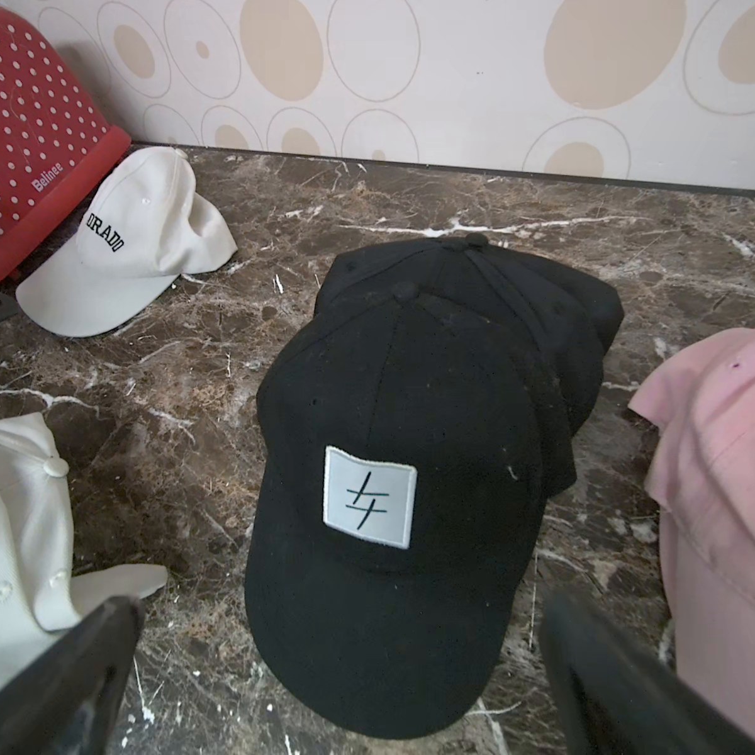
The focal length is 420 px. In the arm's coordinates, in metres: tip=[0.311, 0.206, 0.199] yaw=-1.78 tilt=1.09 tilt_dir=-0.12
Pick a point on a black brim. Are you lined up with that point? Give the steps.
Black brim: at (376, 646)
Spot straight below the gripper: (396, 662)
Offset right in the image: about -0.011 m
Offset up in the image: about 0.007 m
Image right, in the arm's axes = (cos(yaw), sin(yaw)) = (cos(-1.78), sin(-1.78)) = (-0.208, -0.978)
Image up, in the arm's axes = (-sin(yaw), cos(yaw)) = (0.978, -0.208)
Move = offset right * image right + offset up * image up = -0.011 * (-0.208, -0.978) + 0.007 * (0.978, -0.208) = (0.009, 0.009) m
New position = tip + move = (0.311, 0.206) + (0.009, 0.009) = (0.320, 0.215) m
Distance to move = sqrt(0.009^2 + 0.009^2) = 0.013 m
Lined up (within 0.02 m)? 0.013 < 0.02, so yes
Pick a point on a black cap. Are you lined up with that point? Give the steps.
Black cap: at (414, 418)
Spot straight below the gripper: (396, 662)
Offset right in the image: about 0.021 m
Offset up in the image: about 0.089 m
Image right, in the arm's axes = (cos(yaw), sin(yaw)) = (cos(-1.78), sin(-1.78)) = (-0.208, -0.978)
Image up, in the arm's axes = (-sin(yaw), cos(yaw)) = (0.978, -0.208)
Move = offset right * image right + offset up * image up = 0.021 * (-0.208, -0.978) + 0.089 * (0.978, -0.208) = (0.083, -0.039) m
New position = tip + move = (0.311, 0.206) + (0.083, -0.039) = (0.394, 0.167) m
Distance to move = sqrt(0.083^2 + (-0.039)^2) = 0.092 m
Lined up (within 0.02 m)? 0.092 >= 0.02, so no
